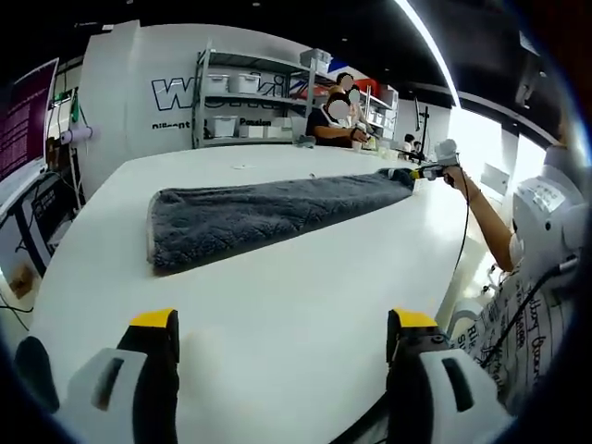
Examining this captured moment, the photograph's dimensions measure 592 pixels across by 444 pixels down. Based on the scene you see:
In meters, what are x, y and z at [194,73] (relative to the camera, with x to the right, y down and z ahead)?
(-1.272, -1.986, 1.776)

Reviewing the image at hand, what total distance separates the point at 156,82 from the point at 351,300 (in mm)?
2885

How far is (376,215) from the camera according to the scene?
0.352 m

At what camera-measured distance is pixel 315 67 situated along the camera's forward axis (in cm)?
221.8

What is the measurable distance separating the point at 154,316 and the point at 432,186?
3.332ft

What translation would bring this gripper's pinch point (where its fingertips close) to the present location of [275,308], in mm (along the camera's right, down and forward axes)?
(-10, 22, 29)

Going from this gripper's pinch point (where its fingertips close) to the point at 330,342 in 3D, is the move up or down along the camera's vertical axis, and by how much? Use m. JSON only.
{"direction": "down", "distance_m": 0.041}

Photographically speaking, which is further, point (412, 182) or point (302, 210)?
point (412, 182)

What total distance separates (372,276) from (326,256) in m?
0.058

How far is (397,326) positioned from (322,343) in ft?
0.210

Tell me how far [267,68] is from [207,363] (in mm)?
3203

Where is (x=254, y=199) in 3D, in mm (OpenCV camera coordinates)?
(-52, -35, 279)

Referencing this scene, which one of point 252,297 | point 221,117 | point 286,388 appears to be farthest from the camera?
point 221,117

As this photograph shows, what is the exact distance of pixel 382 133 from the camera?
14.509 feet

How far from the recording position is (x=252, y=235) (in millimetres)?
220

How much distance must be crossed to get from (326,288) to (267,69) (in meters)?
3.211

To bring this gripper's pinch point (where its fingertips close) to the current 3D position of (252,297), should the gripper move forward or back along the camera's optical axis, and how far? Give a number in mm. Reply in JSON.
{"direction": "forward", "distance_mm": 38}

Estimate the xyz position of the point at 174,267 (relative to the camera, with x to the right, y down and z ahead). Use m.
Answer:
(-0.124, 0.048, 0.178)

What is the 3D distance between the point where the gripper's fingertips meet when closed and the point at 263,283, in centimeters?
6.0

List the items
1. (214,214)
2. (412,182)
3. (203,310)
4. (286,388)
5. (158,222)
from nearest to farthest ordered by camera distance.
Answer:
(286,388)
(203,310)
(158,222)
(214,214)
(412,182)

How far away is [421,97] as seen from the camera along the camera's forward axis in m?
4.418

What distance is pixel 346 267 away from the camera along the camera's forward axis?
0.686ft

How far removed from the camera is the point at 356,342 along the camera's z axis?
0.413ft

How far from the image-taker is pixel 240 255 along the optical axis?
21.2 cm

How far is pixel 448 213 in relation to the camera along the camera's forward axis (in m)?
0.428

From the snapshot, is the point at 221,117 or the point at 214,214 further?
the point at 221,117

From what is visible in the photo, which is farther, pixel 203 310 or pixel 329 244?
pixel 329 244
